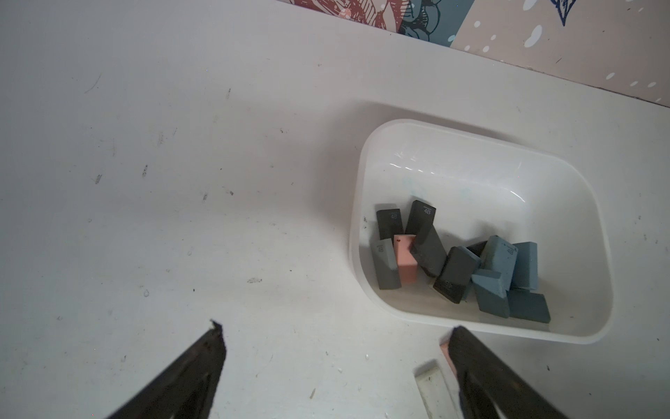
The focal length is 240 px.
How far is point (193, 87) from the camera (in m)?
0.27
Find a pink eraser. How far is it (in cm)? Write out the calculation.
Pixel: (408, 266)
Edge pixels: (404, 234), (408, 284)
Size in the image = √((408 − 404)² + (284 − 234)²) = 50 px
True size ≈ 4.7 cm
Distance = focal length × true size ÷ size in the image = 240 × 4.7 ÷ 50 = 22.6 cm
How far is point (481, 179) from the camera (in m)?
0.28
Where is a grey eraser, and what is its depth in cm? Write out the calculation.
Pixel: (524, 277)
Edge pixels: (524, 288), (527, 242)
Size in the image = √((527 − 524)² + (288 − 242)²) = 46 px
True size ≈ 4.4 cm
Distance = focal length × true size ÷ size in the image = 240 × 4.4 ÷ 46 = 23.0 cm
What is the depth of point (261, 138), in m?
0.26
